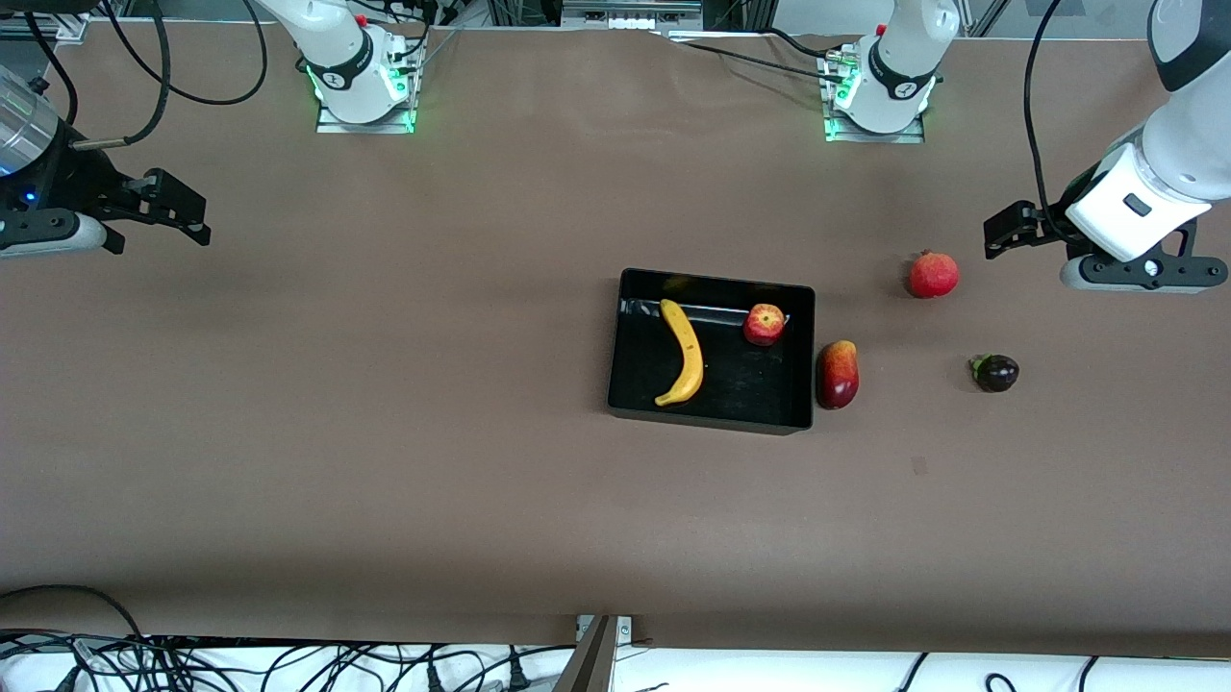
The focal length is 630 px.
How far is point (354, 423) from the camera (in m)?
1.069
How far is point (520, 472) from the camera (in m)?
1.043
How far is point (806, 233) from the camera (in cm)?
118.7
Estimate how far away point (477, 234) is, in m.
1.186
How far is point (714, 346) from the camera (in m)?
1.109
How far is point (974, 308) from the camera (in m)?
1.136
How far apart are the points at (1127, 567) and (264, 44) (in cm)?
186.5
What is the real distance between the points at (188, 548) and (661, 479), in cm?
76.4
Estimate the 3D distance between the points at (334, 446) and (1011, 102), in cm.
146.2
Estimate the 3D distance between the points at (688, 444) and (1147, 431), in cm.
77.7
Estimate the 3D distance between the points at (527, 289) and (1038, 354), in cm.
91.7
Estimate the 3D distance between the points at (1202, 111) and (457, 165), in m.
1.090
